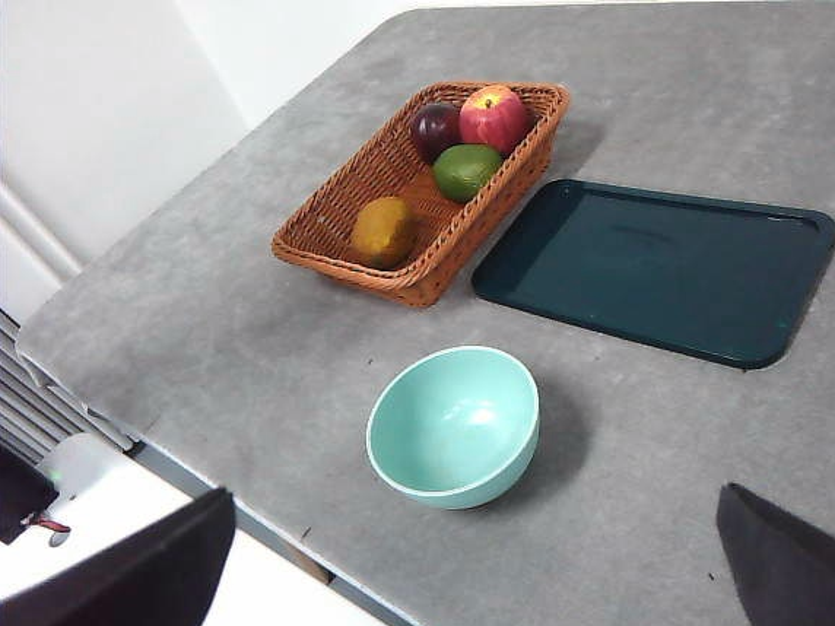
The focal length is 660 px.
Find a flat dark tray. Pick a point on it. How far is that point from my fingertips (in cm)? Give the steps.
Where the fingertips would meet: at (481, 506), depth ~ 12.3 cm
Flat dark tray: at (656, 266), depth ~ 54.1 cm
Ahead = object depth - fingertip depth = 54.1 - 12.3 = 41.8 cm
Right of the fingertips ~ 14.7 cm
Down from the fingertips ~ -9.7 cm
Straight-line distance = sqrt(ahead**2 + right**2 + down**2) = sqrt(41.8**2 + 14.7**2 + (-9.7)**2) = 45.4 cm
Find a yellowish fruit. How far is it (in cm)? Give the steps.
Location: (381, 228)
Edges: (352, 232), (415, 232)
Size in the image = 415 - 352 = 63 px
True size ~ 6.1 cm
Distance from the camera = focal length * true size / size in the image = 660 * 6.1 / 63 = 63.9 cm
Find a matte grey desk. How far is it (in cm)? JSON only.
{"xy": [813, 439], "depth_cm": 41.0}
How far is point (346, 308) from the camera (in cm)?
62.8
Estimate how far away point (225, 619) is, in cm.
45.0
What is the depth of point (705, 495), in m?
0.407
